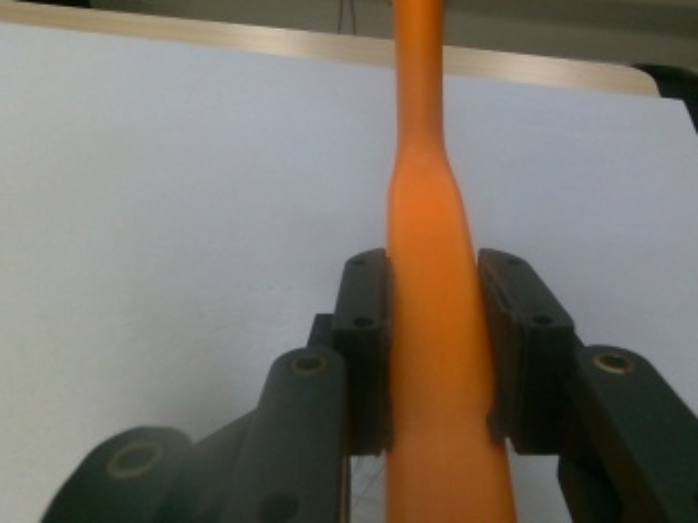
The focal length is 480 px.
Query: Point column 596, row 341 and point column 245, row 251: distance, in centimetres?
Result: Roughly 15.2 cm
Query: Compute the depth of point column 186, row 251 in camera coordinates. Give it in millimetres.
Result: Roughly 220 mm
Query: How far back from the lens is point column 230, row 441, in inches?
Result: Roughly 2.7 in
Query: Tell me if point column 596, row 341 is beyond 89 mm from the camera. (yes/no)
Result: Yes
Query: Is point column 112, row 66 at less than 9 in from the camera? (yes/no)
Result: No
